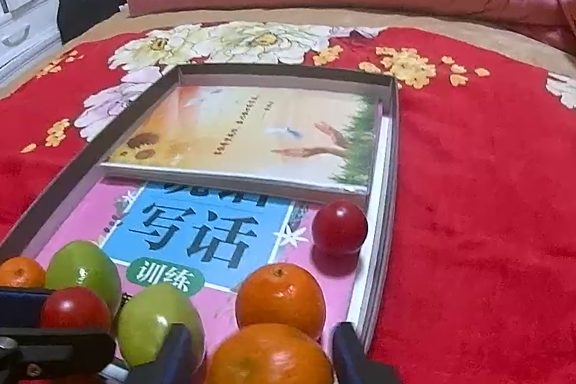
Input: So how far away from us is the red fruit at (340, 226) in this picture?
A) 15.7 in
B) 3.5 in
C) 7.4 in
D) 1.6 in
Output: C)
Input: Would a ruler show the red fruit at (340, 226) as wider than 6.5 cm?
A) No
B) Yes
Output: A)
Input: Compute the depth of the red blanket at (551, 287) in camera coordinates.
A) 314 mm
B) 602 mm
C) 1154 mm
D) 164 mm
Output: D)
